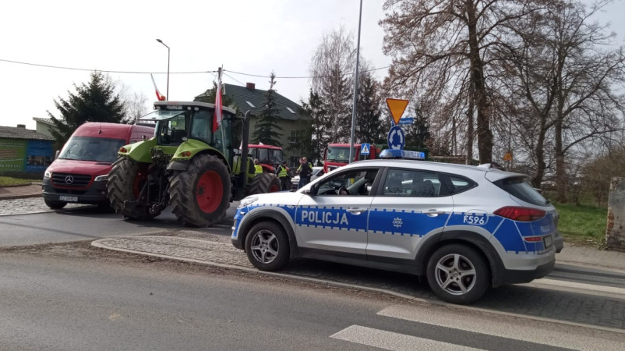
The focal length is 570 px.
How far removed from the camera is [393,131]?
43.3 ft

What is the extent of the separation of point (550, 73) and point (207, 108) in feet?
76.2

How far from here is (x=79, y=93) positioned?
38.9 meters

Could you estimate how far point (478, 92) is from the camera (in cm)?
2362

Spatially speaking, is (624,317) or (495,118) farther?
(495,118)

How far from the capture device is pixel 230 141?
48.4 feet

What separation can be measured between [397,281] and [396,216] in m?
1.21

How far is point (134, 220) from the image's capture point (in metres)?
14.4

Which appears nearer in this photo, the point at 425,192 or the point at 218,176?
the point at 425,192

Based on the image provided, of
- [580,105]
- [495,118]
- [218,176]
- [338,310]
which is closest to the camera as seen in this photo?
[338,310]

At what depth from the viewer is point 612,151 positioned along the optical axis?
1206 inches

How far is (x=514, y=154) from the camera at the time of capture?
29025 mm

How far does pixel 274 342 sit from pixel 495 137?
21.0 metres

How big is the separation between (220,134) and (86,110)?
91.9ft

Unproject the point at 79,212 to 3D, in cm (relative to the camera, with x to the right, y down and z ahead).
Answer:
(-666, 106, 1597)

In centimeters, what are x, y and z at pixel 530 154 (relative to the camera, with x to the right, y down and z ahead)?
(1196, -113, 3131)

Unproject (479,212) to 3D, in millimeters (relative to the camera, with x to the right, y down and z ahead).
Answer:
(1963, 435, 6681)

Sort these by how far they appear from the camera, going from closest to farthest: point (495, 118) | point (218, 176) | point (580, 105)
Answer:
point (218, 176) < point (495, 118) < point (580, 105)

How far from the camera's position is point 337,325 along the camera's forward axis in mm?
5767

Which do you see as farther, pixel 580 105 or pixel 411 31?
pixel 580 105

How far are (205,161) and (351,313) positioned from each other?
24.8ft

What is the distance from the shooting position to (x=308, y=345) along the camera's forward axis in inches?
203

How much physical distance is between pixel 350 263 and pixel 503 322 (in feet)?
7.22
